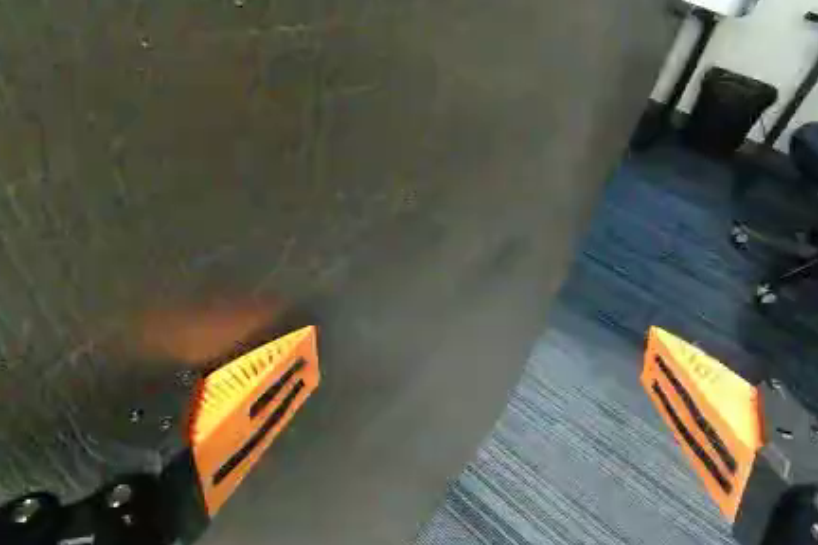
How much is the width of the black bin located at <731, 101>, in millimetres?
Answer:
312 mm.
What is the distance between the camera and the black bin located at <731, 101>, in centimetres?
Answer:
237 cm.
